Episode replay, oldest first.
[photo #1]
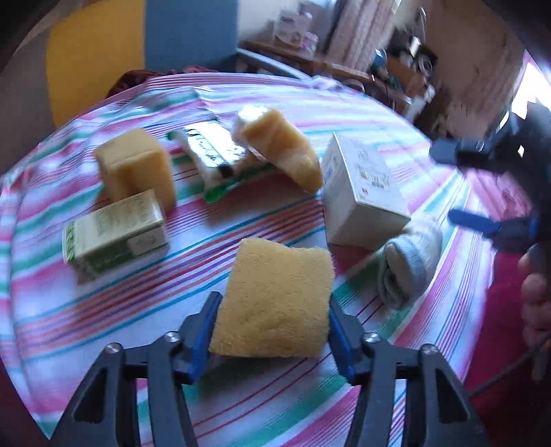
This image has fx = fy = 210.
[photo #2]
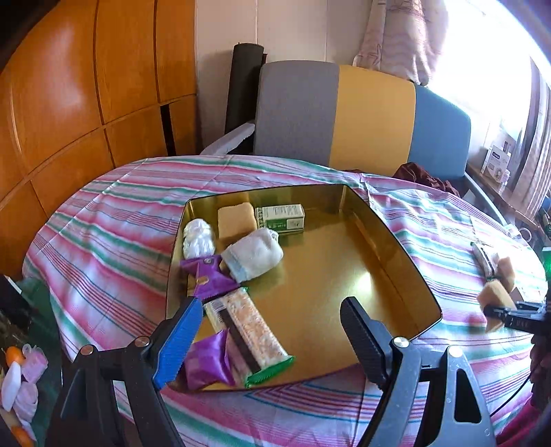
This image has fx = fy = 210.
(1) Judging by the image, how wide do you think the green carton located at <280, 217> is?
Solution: ~0.04 m
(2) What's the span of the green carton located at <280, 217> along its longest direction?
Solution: ~0.07 m
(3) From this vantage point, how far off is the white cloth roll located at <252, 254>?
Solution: ~0.25 m
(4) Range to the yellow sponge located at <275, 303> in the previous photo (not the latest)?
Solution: ~0.10 m
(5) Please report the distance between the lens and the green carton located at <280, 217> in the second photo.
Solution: ~0.31 m
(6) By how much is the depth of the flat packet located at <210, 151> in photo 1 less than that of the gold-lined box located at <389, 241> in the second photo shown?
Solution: 0.10 m
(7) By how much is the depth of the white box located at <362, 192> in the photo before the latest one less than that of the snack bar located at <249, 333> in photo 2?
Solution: 0.06 m
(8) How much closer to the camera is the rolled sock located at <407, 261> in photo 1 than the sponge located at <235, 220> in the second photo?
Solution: 0.19 m
